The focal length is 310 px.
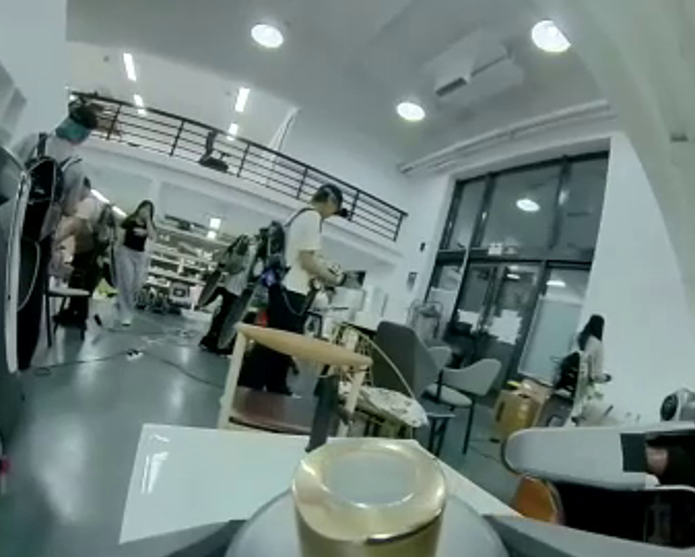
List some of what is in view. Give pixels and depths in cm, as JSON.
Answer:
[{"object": "gold cap", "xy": [370, 514], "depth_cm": 6.0}, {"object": "wooden chair", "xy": [287, 347], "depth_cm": 75.6}]

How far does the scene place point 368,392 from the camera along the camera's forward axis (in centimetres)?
131.6

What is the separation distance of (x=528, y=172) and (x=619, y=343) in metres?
3.790

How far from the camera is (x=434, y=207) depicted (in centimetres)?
693.6

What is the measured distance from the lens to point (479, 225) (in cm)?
604.7

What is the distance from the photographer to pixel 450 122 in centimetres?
649.9

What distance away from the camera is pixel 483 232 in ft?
19.563

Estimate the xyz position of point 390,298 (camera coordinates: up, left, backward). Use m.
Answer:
(-0.429, -0.986, -7.145)

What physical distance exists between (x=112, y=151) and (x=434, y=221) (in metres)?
6.298

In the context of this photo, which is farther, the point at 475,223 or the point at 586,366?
the point at 475,223

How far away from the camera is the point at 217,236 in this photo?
6311 mm

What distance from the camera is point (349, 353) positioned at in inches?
32.28

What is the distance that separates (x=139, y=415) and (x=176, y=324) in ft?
10.512

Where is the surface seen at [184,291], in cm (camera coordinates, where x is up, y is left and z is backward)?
(-14.0, 307.1, -566.4)

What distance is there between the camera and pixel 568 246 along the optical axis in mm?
4346

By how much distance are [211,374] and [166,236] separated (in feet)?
13.950

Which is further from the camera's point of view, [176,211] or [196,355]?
[176,211]

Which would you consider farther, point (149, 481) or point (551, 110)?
point (551, 110)
